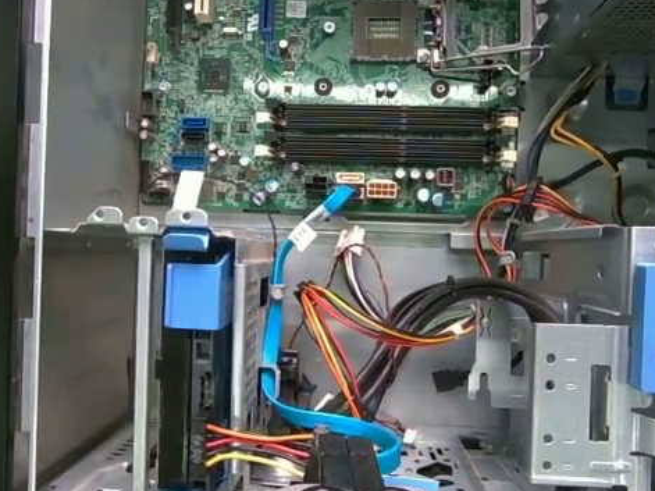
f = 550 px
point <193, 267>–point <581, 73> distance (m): 0.266
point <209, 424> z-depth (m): 0.215
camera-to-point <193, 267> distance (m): 0.218
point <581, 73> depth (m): 0.337
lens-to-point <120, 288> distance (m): 0.346
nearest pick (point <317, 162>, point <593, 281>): point <593, 281>
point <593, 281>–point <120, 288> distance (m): 0.268
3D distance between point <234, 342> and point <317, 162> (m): 0.161
